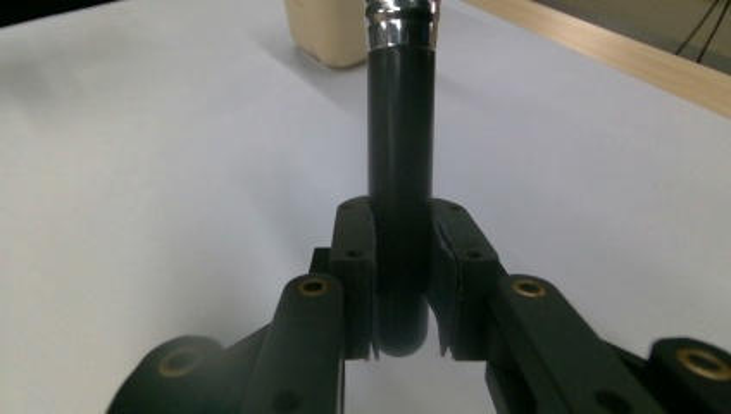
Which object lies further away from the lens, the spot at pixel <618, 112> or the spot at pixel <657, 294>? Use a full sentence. In terms of distance to the camera, between the spot at pixel <618, 112> and the spot at pixel <657, 294> the larger belongs to the spot at pixel <618, 112>.
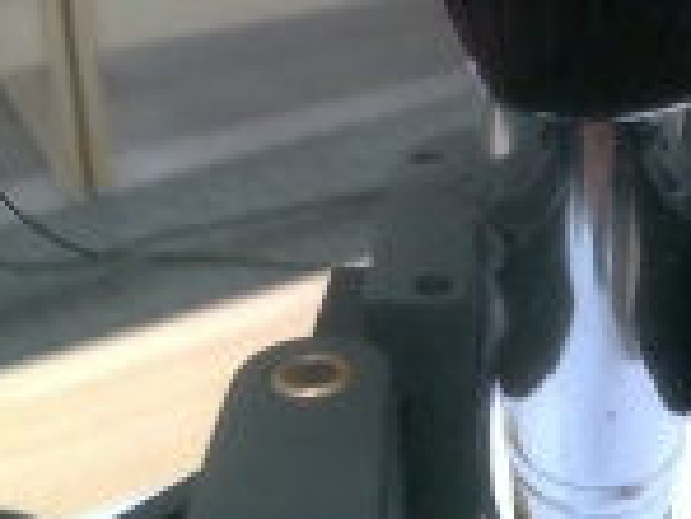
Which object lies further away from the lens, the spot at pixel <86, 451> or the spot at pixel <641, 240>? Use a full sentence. In terms of distance to the camera, between the spot at pixel <86, 451> and the spot at pixel <641, 240> the larger belongs to the spot at pixel <86, 451>.
